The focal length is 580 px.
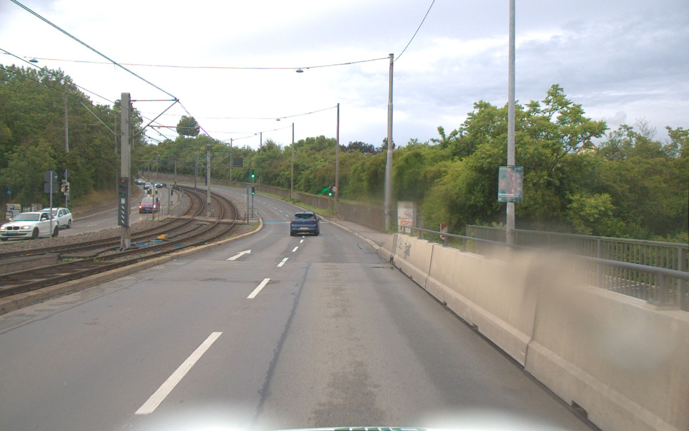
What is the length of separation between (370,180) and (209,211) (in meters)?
20.1

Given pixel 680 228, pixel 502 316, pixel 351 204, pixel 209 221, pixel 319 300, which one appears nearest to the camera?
pixel 502 316

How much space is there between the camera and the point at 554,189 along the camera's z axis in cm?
2441

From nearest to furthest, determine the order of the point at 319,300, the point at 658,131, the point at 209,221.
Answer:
the point at 319,300 → the point at 658,131 → the point at 209,221

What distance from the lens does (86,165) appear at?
207 feet

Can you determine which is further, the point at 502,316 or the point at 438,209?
the point at 438,209

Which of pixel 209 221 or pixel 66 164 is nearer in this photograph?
pixel 209 221

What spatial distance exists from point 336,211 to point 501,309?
57.6 metres

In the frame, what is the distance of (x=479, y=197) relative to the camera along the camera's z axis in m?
24.1

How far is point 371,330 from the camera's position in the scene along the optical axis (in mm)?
7580

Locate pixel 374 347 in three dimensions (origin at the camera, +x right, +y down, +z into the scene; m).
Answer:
(0.28, 1.50, 6.74)

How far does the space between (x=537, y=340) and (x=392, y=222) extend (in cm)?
3220

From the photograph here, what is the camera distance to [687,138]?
29784 mm

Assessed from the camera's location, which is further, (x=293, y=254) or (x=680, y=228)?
(x=680, y=228)

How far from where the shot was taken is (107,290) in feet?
37.4

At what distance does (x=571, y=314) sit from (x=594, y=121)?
56.9 feet

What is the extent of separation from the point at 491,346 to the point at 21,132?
73413 millimetres

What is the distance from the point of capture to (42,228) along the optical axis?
102 ft

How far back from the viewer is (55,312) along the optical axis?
8760 mm

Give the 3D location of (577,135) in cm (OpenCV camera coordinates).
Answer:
(856, -275, 2179)

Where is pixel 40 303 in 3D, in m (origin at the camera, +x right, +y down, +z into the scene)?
(-5.10, 1.43, 9.52)

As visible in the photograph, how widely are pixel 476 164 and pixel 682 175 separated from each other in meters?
12.8

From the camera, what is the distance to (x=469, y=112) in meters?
22.9
